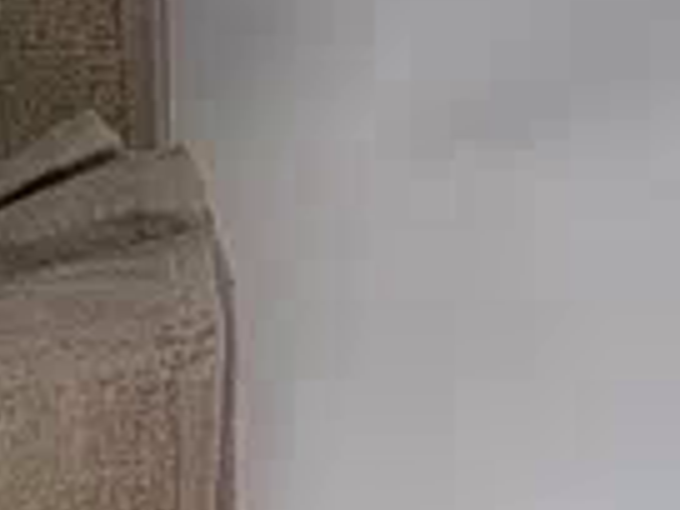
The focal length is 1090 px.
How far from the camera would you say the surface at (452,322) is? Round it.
About 34 centimeters

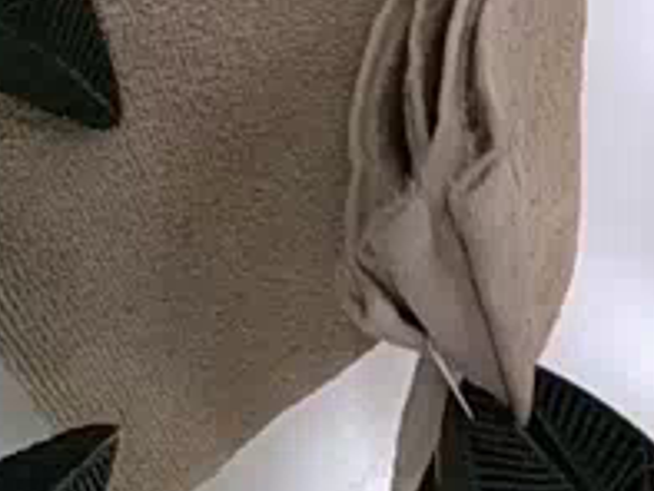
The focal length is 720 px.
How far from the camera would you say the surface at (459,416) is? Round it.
About 20 centimeters

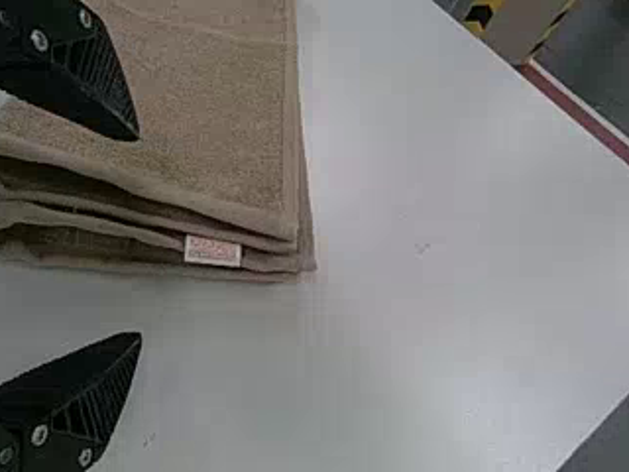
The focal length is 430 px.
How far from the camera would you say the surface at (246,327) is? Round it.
About 22 centimeters

